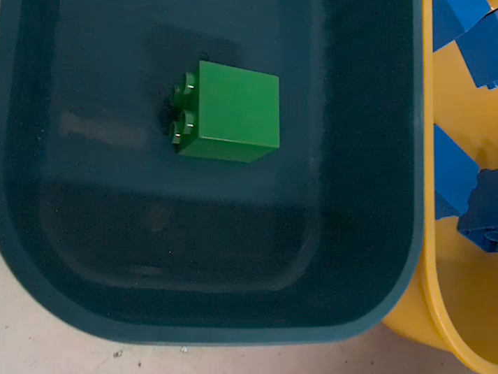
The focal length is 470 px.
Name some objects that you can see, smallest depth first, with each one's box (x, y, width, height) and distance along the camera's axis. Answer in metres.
1. green toy block: [170, 61, 110, 101], 0.202 m
2. blue toy block: [434, 124, 46, 96], 0.262 m

